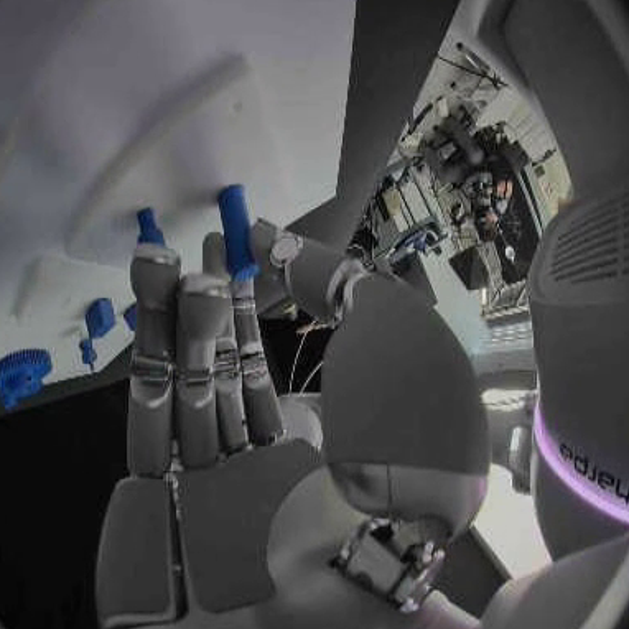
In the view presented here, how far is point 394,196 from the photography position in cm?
128.2

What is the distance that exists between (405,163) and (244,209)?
144.1 centimetres

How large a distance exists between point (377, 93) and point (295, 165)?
68mm

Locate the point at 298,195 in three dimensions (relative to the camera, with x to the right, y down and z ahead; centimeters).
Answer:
(-1.2, -8.2, 17.8)

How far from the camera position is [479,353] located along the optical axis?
10.406 feet

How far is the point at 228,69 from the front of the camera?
5.8 cm

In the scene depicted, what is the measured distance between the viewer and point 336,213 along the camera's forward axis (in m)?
0.276

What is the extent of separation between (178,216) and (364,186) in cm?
21.1

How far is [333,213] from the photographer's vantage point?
268mm

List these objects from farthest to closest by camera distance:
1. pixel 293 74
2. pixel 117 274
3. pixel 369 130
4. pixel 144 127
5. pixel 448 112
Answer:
pixel 448 112
pixel 369 130
pixel 117 274
pixel 293 74
pixel 144 127

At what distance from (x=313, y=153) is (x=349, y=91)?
43 millimetres

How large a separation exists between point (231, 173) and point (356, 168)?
0.436ft

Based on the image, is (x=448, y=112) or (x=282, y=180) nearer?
(x=282, y=180)

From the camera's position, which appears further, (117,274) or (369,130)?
(369,130)

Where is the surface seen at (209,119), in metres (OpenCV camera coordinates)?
(-0.041, -0.065, 0.070)

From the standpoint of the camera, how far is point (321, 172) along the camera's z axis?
0.538 ft

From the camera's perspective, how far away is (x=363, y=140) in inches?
6.17

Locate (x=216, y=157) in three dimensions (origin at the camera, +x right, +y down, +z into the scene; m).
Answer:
(-0.046, -0.062, 0.090)

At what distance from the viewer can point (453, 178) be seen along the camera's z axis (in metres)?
1.871

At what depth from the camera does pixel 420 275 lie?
1359mm

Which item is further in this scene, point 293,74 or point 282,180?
point 282,180

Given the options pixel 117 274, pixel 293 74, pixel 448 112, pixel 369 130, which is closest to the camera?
pixel 293 74

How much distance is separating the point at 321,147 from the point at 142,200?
11.4 cm
